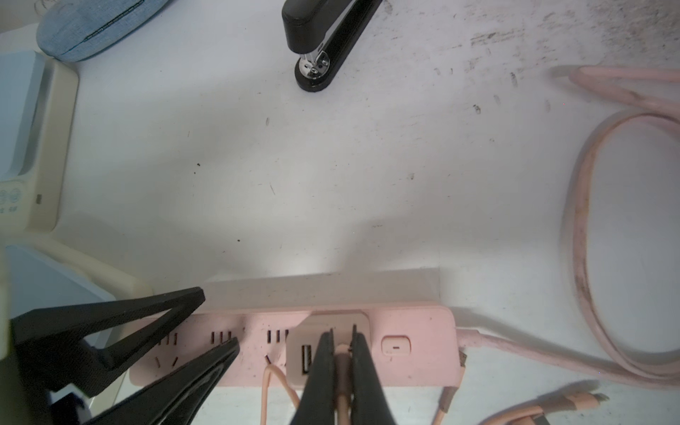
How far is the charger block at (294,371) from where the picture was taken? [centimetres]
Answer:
about 11 centimetres
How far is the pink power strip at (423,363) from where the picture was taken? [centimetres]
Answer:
about 15 centimetres
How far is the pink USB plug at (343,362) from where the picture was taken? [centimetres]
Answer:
about 8 centimetres
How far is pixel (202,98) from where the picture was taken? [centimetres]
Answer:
about 24 centimetres
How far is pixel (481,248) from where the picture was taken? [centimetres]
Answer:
about 18 centimetres
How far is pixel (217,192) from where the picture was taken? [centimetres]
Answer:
about 22 centimetres
